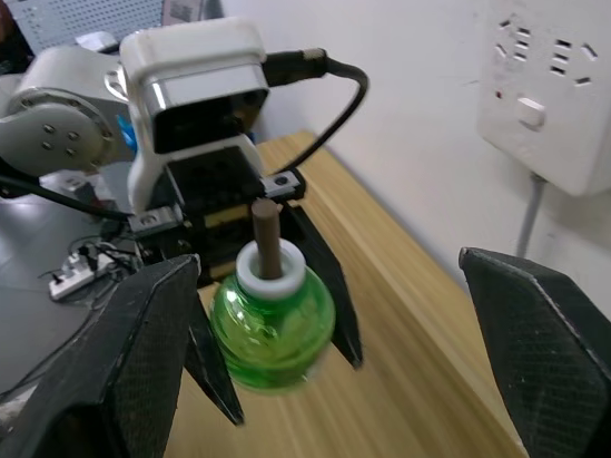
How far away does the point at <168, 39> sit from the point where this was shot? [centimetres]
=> 12.8
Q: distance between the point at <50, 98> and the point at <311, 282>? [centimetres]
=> 17.6
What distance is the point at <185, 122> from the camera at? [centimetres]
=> 14.3
